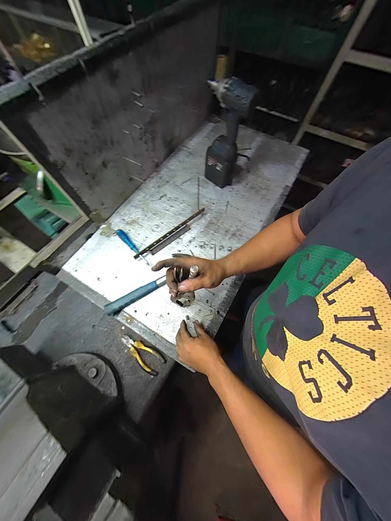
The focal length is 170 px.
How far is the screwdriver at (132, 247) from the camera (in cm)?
62.6
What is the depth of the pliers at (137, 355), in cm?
52.4
